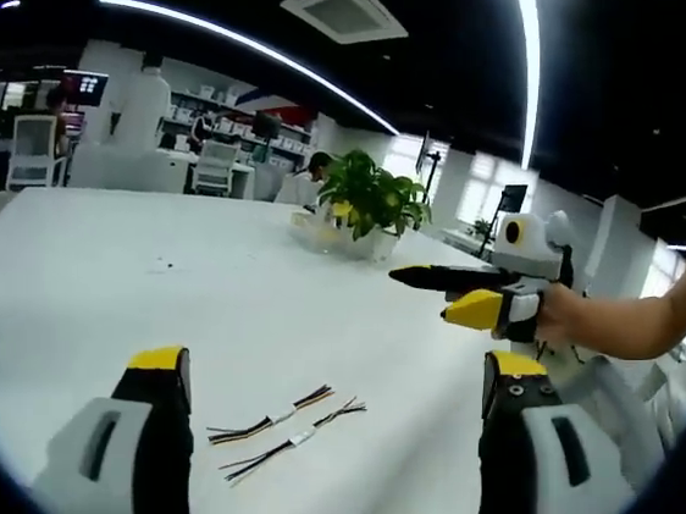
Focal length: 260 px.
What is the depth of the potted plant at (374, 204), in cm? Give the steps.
Real span ≈ 32.2 cm
Opposite edges: (336, 158), (401, 236)
Span in the image = √((401 − 336)² + (236 − 158)²) = 102 px
Distance from the camera = focal length × real span ÷ span in the image = 260 × 32.2 ÷ 102 = 82.1 cm
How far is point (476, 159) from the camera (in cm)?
497.6
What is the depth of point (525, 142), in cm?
315.1
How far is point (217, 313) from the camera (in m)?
0.343
